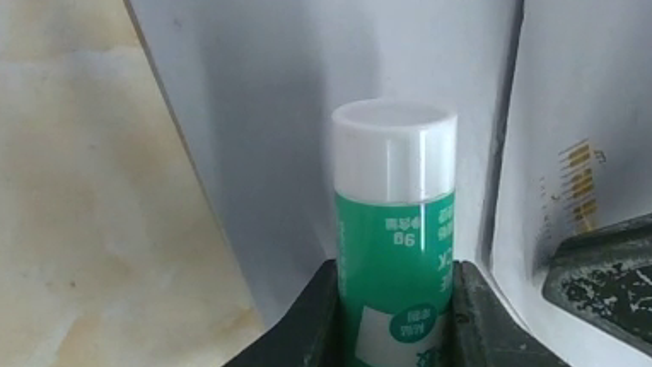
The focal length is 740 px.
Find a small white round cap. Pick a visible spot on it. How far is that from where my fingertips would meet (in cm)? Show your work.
Where the fingertips would meet: at (399, 282), depth ≈ 14.9 cm
Small white round cap: at (395, 135), depth ≈ 10.7 cm
Ahead = object depth − fingertip depth = 10.7 − 14.9 = -4.2 cm
Right of the fingertips ≈ -0.1 cm
Down from the fingertips ≈ -2.7 cm
Total distance = √(ahead² + right² + down²) = √((-4.2)² + (-0.1)² + (-2.7)²) = 5.0 cm
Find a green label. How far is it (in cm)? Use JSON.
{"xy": [395, 238], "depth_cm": 11.2}
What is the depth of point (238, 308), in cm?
14.6
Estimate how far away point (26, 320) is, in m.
0.127
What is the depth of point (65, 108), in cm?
12.0
